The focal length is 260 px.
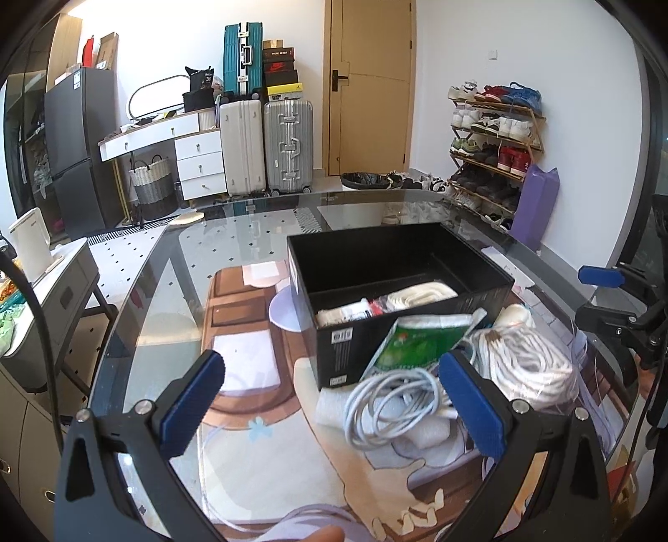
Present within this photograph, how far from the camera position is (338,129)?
2.093 m

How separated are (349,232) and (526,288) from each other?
277mm

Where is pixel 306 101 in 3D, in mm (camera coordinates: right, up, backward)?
(-184, 1218, -1468)

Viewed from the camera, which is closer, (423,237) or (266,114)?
(423,237)

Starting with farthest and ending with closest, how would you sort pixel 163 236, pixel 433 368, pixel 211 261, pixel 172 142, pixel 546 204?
pixel 172 142
pixel 546 204
pixel 163 236
pixel 211 261
pixel 433 368

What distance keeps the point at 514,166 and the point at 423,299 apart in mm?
1460

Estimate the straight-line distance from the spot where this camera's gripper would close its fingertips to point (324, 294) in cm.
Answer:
14.3

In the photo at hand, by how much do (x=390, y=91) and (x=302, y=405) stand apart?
2657mm

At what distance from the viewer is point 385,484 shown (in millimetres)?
123

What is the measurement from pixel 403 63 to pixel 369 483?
2844 millimetres

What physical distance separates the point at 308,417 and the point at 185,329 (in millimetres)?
157

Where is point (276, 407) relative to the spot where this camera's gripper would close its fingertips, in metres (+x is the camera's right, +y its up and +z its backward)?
(-0.042, -0.062, -0.040)

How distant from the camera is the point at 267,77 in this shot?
4.524ft

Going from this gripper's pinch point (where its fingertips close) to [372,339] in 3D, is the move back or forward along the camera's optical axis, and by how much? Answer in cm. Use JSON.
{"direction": "forward", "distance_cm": 2.9}

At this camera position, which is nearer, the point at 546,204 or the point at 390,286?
the point at 390,286

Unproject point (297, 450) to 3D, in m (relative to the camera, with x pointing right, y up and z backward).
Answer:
(-0.024, -0.117, -0.143)

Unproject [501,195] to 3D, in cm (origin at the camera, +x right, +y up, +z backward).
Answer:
(105.3, 51.0, -129.6)

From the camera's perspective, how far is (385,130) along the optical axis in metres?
2.197

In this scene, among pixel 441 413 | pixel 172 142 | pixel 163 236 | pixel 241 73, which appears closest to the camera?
pixel 441 413

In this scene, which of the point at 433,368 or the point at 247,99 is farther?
the point at 247,99

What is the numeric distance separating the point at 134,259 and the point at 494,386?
1611 millimetres

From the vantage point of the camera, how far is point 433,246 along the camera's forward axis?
281 mm

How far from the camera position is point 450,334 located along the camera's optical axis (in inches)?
5.66

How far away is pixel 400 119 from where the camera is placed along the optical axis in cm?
215.7

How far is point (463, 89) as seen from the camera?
1.210 metres

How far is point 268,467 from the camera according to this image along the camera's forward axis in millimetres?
131

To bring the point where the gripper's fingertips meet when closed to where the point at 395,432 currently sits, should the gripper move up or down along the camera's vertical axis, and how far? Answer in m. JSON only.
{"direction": "down", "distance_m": 0.050}
